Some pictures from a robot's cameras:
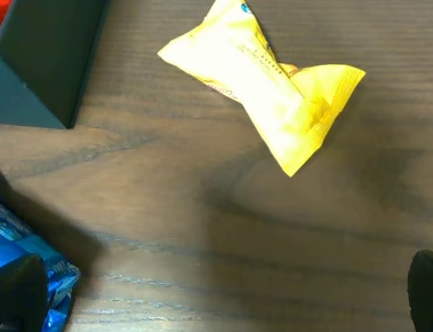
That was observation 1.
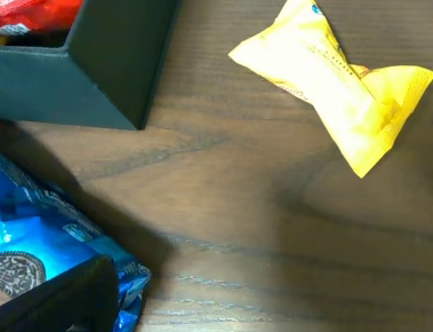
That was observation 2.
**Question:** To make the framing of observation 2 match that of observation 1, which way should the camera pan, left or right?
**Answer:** Right

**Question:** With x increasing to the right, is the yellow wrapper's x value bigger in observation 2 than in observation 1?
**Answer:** Yes

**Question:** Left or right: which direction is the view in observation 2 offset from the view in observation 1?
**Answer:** Left

